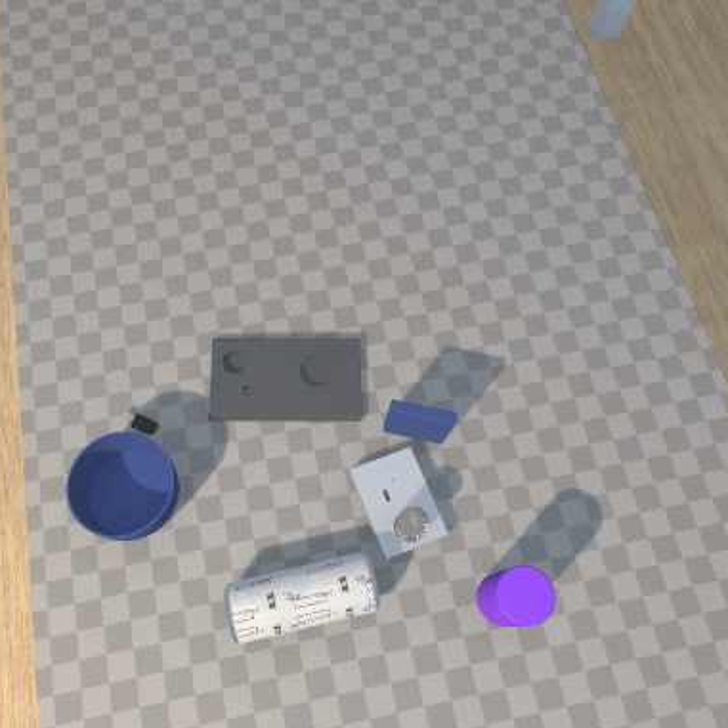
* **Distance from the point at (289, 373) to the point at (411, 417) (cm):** 14.6
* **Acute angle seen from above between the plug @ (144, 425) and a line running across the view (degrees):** 22
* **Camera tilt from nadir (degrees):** 21
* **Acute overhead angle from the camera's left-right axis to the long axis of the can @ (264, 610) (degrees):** 14
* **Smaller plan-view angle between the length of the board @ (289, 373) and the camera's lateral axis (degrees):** 1
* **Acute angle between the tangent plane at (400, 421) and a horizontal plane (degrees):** 89
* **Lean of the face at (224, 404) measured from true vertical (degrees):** 90
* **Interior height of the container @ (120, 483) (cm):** 4.9
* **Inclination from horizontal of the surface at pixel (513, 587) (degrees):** 0
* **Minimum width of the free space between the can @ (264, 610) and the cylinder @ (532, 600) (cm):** 9.3
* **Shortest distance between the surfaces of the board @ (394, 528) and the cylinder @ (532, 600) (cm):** 5.1
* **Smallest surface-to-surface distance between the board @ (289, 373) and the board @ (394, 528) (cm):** 4.6
